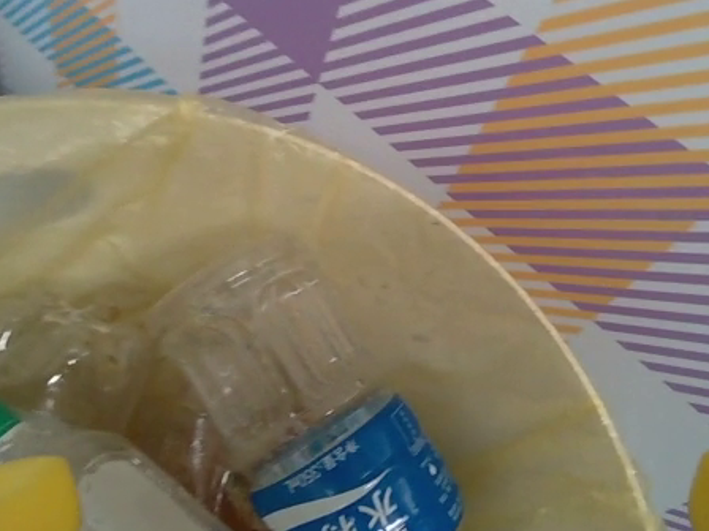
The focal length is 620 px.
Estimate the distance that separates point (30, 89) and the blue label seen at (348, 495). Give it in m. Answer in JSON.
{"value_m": 0.535}

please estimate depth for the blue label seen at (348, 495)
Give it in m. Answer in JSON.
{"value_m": 0.194}

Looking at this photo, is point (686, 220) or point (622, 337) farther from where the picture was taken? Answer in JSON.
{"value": "point (622, 337)"}

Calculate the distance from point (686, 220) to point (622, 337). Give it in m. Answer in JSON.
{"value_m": 0.064}

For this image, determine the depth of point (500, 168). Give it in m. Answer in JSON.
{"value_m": 0.263}

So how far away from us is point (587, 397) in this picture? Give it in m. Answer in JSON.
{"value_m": 0.183}

